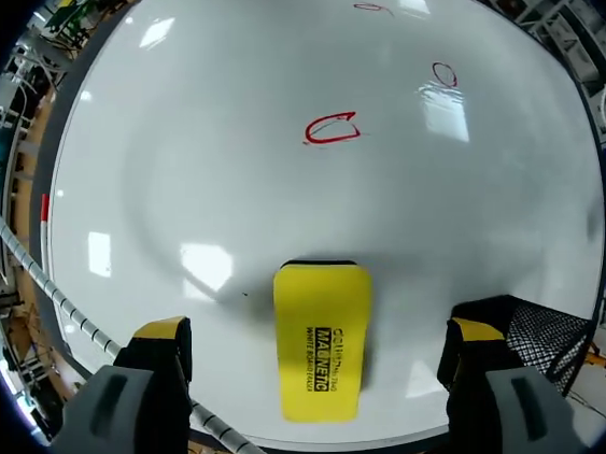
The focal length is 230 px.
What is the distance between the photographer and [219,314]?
13.9cm

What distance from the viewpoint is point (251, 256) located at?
0.455 feet

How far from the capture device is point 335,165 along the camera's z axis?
0.448 ft

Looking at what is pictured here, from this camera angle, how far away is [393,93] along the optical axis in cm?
13.5

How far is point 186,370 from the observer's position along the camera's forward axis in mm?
70

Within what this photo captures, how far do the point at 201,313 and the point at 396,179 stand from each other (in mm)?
160

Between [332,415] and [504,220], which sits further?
[504,220]

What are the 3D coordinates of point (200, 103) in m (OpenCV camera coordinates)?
(-0.079, -0.092, 0.141)

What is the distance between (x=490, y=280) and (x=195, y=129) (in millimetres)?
253

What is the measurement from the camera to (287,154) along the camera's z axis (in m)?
0.138

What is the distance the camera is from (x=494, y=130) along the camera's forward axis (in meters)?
0.131

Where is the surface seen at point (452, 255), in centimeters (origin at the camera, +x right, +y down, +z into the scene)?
(10.3, 2.0, 13.2)

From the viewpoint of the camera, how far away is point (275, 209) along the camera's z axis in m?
0.138

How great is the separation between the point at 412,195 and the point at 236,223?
0.115 metres

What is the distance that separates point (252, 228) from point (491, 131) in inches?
8.18

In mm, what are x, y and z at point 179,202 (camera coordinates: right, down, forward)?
(-87, -17, 141)

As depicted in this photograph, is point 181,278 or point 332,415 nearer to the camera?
point 332,415

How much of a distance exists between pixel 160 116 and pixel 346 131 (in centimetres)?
14.8

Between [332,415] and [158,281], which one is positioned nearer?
[332,415]

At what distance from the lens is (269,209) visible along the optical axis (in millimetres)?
138

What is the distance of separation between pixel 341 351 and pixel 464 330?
0.065 m
